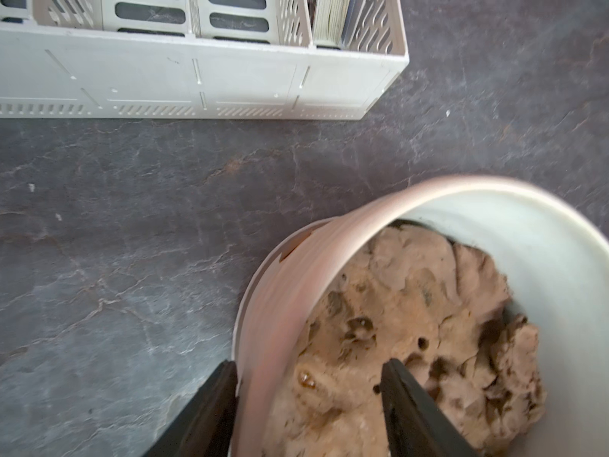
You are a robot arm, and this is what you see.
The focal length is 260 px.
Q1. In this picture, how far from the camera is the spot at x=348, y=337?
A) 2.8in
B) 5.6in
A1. B)

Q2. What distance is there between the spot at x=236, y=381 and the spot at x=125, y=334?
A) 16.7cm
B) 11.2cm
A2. A)

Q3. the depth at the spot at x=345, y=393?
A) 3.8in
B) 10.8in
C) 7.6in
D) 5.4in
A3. D)

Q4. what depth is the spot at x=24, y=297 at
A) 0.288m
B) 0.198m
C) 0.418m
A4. B)

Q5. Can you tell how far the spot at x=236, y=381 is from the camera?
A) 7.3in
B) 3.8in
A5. B)

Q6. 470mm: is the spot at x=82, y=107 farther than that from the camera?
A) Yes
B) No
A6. B)

